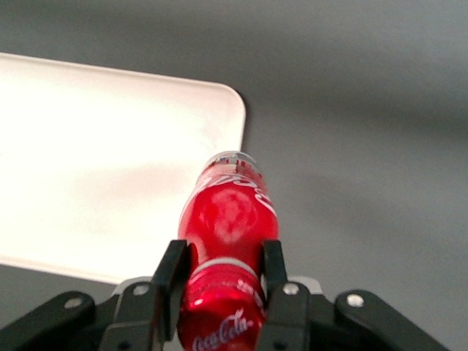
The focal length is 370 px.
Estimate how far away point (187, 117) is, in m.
0.449
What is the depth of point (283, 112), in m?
0.445
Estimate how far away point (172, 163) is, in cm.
45.0
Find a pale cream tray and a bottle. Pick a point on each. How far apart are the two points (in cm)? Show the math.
Pale cream tray: at (79, 157), depth ≈ 45.6 cm
Bottle: at (225, 234), depth ≈ 13.9 cm
Offset across the image ≈ 19.9 cm
Depth offset = 45.6 - 13.9 = 31.7 cm
Total distance = √(offset across the image² + depth offset²) = √(19.9² + 31.7²) = 37.4 cm
